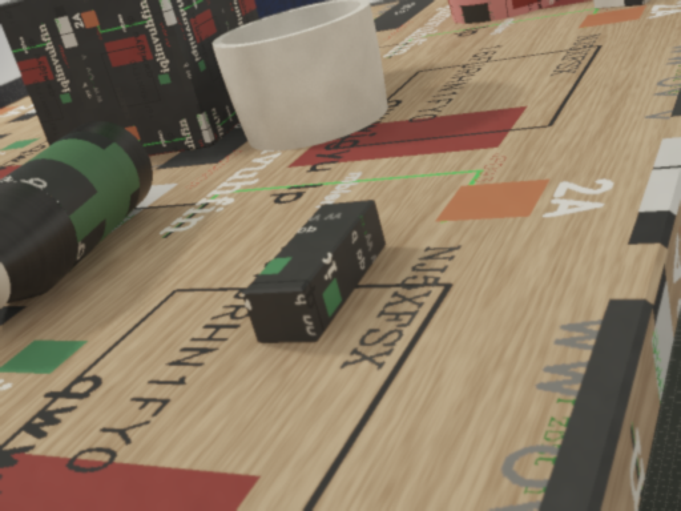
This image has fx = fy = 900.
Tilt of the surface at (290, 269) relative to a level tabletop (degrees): 0 deg
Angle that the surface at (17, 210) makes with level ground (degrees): 46 deg
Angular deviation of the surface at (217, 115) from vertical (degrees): 0 deg
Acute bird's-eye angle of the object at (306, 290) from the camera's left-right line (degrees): 68 deg
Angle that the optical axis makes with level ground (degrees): 23 deg
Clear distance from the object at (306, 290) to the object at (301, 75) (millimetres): 135mm
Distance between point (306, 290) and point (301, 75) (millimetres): 198mm
